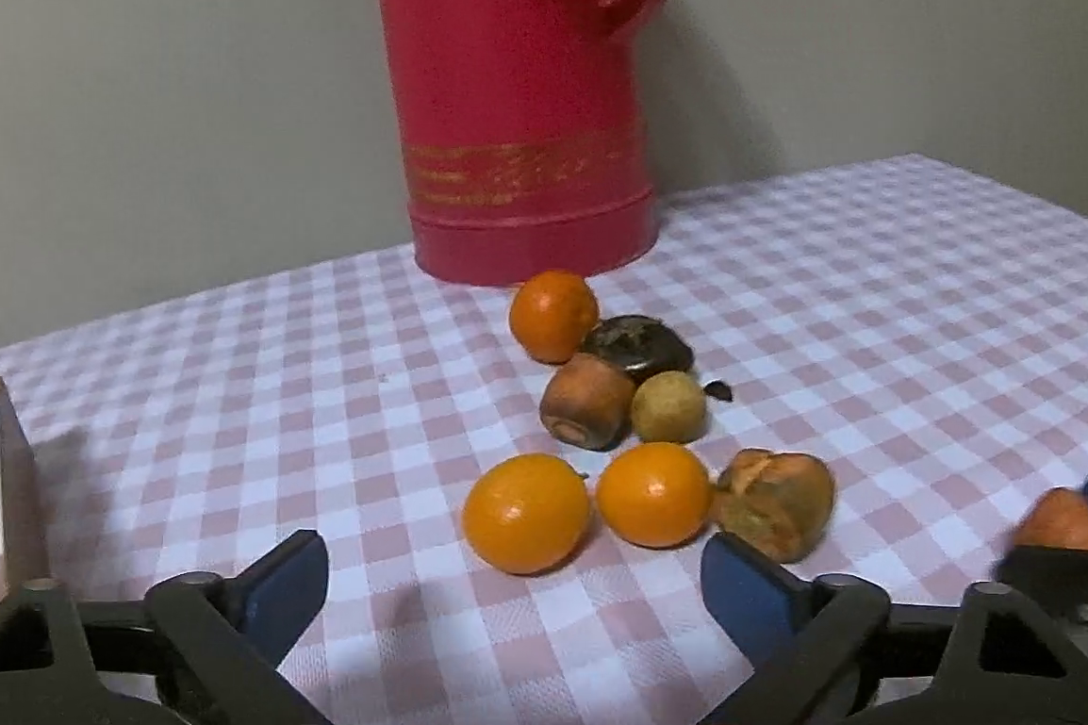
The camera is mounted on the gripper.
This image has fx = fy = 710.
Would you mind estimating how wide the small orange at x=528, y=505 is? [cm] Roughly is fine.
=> 4cm
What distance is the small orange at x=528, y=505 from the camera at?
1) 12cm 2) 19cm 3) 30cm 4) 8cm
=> 2) 19cm
